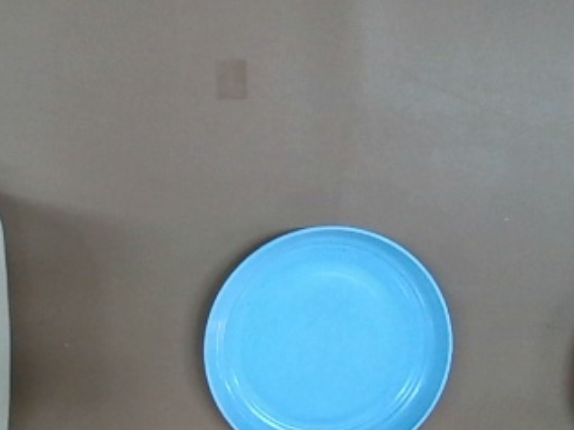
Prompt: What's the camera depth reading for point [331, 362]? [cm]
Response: approximately 57.4 cm

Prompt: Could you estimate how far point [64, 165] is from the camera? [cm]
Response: approximately 54.3 cm

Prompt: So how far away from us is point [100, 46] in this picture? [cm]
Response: approximately 54.1 cm

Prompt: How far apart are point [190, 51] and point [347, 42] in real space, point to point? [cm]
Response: approximately 12.2 cm

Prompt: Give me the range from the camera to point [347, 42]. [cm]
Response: approximately 56.8 cm

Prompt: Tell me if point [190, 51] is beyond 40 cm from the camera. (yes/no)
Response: yes

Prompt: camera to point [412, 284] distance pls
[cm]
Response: approximately 57.2 cm

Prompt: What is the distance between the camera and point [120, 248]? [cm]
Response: approximately 55.3 cm

